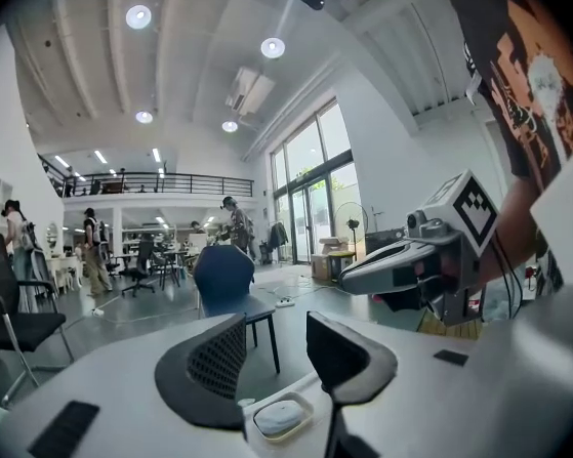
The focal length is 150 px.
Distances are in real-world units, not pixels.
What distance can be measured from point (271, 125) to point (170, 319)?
18.304ft

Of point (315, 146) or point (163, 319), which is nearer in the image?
point (163, 319)

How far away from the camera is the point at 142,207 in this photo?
160.72 inches

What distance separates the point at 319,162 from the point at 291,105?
194.8 centimetres

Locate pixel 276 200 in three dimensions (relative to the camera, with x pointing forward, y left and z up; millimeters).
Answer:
(5730, 377, 1079)

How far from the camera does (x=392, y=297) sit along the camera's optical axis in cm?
15.8

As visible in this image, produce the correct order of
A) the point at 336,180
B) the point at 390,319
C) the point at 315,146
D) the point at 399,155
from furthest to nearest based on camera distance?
the point at 315,146, the point at 336,180, the point at 399,155, the point at 390,319

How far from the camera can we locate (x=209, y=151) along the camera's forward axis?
5585mm

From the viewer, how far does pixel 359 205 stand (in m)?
3.07

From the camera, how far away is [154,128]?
14.252 feet

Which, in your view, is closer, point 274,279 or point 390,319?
point 390,319

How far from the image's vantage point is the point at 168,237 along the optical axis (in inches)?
184.03

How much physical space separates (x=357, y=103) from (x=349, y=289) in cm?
401.7

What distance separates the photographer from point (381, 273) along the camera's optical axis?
0.14 m

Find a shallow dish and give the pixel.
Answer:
(283, 416)

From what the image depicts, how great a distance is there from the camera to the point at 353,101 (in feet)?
9.05

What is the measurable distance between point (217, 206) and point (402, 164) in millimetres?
5765

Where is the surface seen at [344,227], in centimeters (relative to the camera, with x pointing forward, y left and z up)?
(344.4, -133.5, 3.0)
